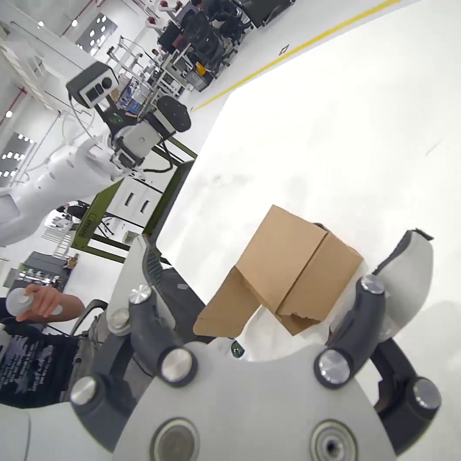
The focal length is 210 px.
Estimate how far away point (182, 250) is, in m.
0.531
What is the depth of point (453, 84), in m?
0.213
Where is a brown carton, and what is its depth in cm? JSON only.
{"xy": [294, 268], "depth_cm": 18.3}
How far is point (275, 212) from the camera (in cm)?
21.9
